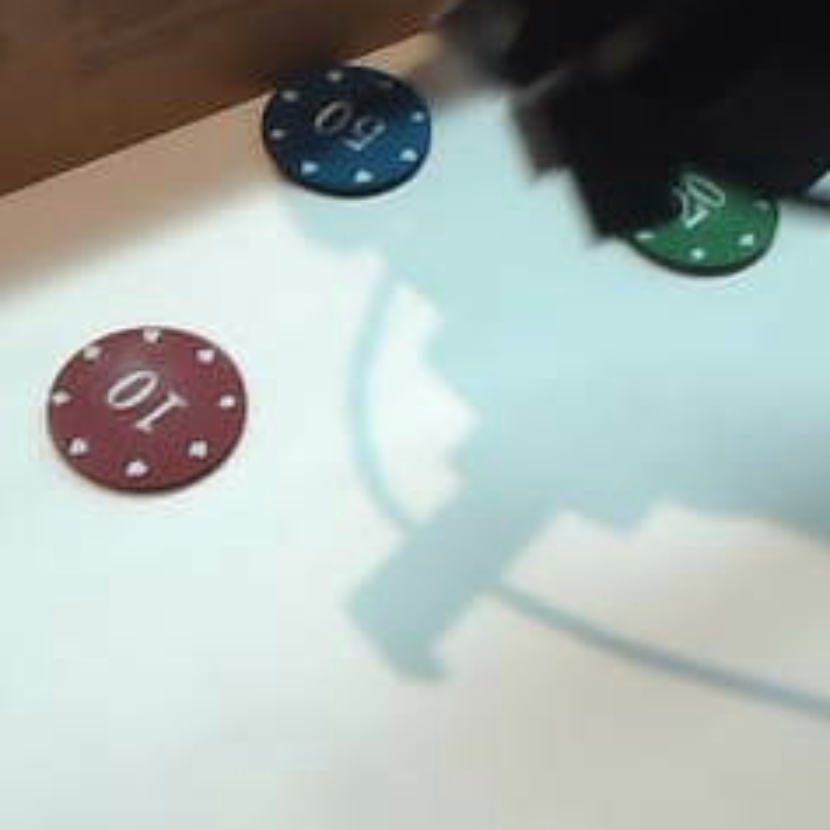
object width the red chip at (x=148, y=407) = 1.5 inches
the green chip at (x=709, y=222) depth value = 13.8 inches
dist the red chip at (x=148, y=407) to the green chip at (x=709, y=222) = 5.1 inches
